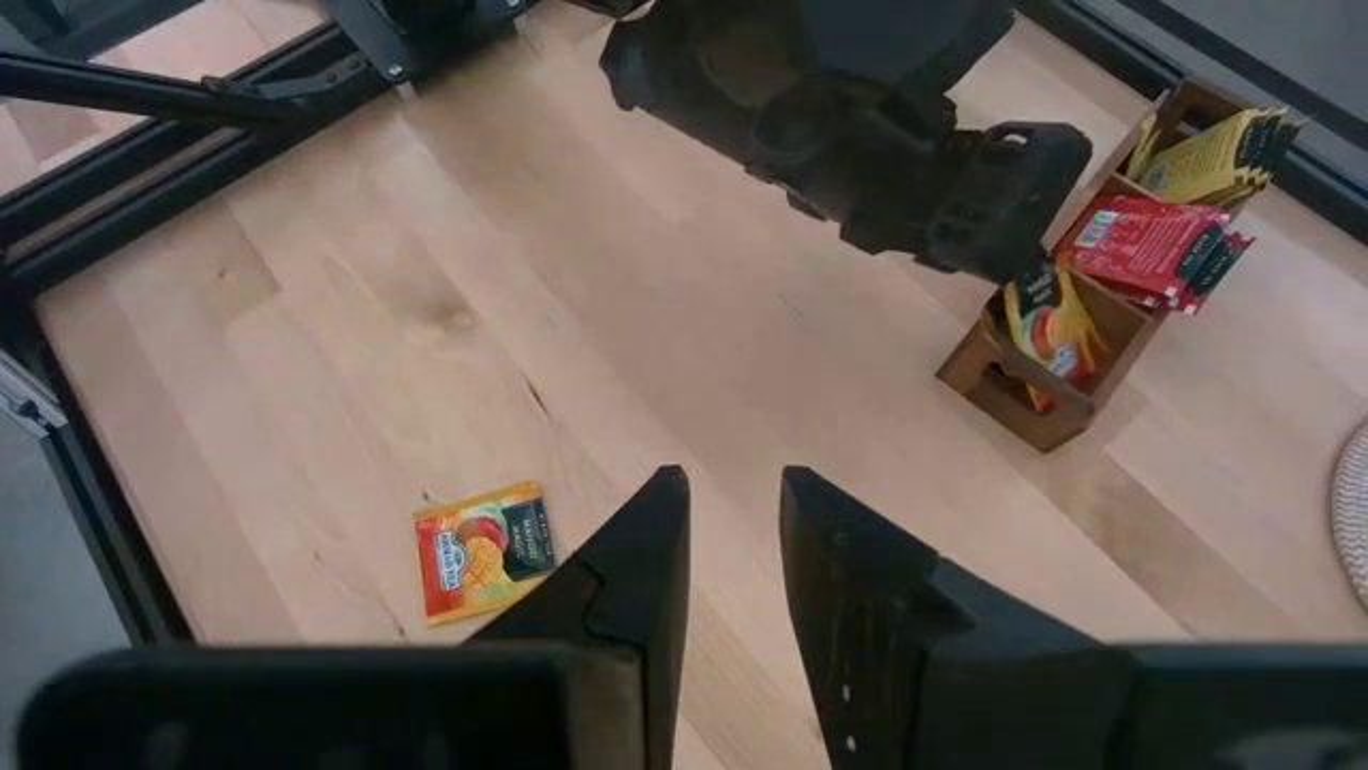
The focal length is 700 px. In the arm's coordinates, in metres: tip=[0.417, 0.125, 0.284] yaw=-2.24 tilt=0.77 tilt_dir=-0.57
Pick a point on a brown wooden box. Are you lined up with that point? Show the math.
Brown wooden box: pixel (990, 371)
Going straight down, the gripper lands at: (755, 626)
Error right in the picture ≈ 0.140 m
Error up in the picture ≈ 0.135 m
Picture right, in the arm's axes = (cos(yaw), sin(yaw)) = (cos(-2.24), sin(-2.24)) = (-0.620, -0.784)
Picture up, in the arm's axes = (-sin(yaw), cos(yaw)) = (0.784, -0.620)
Move = error right × picture right + error up × picture up = 0.140 × (-0.620, -0.784) + 0.135 × (0.784, -0.620) = (0.019, -0.193) m
New position = tip + move = (0.417, 0.125) + (0.019, -0.193) = (0.436, -0.068) m
Length of the move = √(0.019² + (-0.193)²) = 0.194 m
Lined up (within 0.02 m)? 0.194 ≥ 0.02, so no
